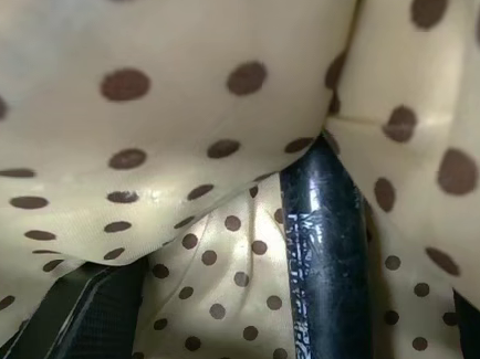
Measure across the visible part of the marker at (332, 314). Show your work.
Physical size: about 1.6 cm
Opposite edges: (292, 318), (372, 311)
Size in pixels = sqrt((372 - 292)^2 + (318 - 311)^2) = 80 px
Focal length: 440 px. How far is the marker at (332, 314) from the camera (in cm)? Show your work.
Depth = focal length * physical size / size in pixels = 440 * 1.6 / 80 = 8.8 cm
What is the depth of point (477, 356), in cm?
7.8
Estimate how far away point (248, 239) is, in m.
0.10
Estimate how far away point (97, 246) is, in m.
0.07
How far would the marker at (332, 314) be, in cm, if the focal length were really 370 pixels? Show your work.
Depth = focal length * physical size / size in pixels = 370 * 1.6 / 80 = 7.4 cm
